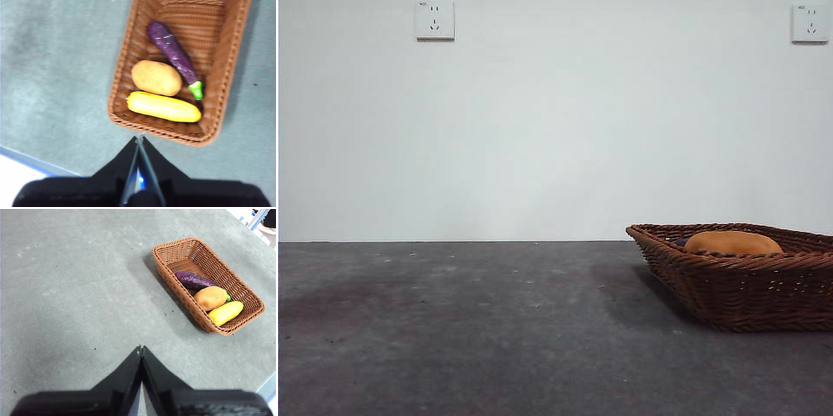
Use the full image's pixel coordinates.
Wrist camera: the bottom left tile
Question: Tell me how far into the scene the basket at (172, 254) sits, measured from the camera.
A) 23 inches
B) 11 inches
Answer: A

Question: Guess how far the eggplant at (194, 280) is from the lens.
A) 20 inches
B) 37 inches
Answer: A

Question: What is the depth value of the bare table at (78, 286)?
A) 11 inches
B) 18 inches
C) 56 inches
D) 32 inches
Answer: B

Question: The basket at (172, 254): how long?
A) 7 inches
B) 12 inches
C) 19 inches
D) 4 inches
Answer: B

